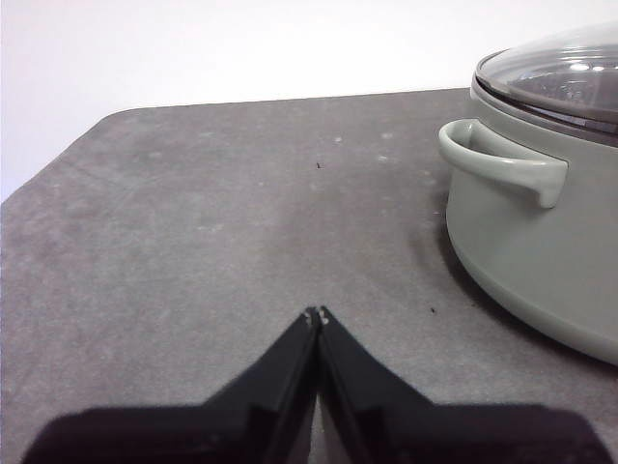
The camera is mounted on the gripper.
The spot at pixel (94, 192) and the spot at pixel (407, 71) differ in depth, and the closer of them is the spot at pixel (94, 192).
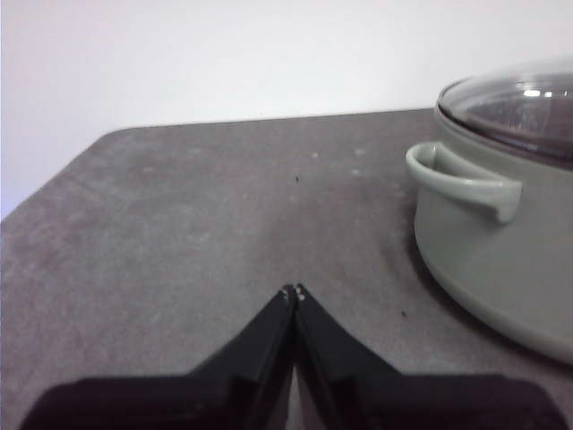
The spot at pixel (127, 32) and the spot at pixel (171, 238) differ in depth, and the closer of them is the spot at pixel (171, 238).
